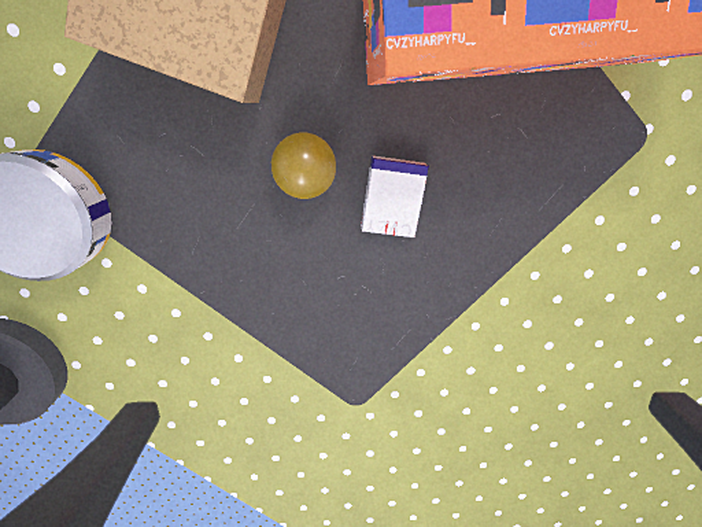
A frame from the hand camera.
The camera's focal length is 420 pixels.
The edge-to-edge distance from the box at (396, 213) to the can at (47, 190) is 180 mm.
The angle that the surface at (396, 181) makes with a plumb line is 90 degrees.
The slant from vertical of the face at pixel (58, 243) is 90 degrees.
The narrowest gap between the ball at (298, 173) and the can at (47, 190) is 122 mm.
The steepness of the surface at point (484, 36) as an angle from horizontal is 0 degrees.
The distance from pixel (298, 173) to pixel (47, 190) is 158 mm.
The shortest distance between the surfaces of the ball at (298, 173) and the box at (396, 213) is 25 mm.
